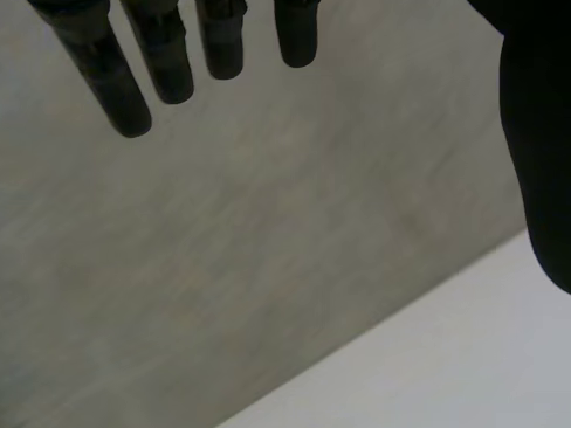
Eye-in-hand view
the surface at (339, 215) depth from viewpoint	64 centimetres
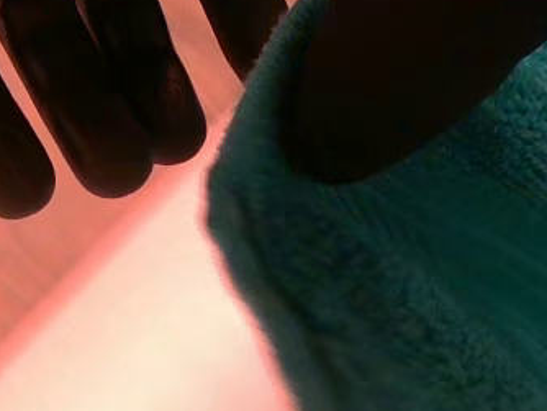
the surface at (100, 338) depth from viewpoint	48 centimetres
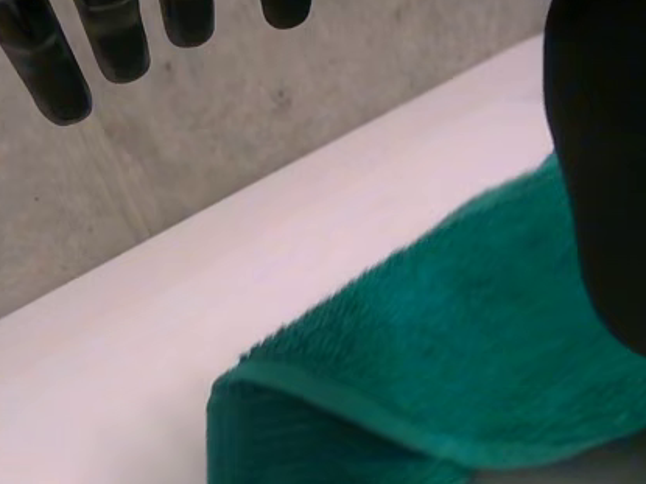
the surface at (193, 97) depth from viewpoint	65 centimetres
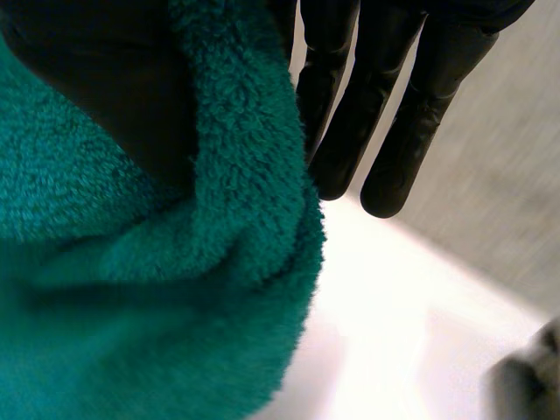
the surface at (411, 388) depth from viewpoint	28 centimetres
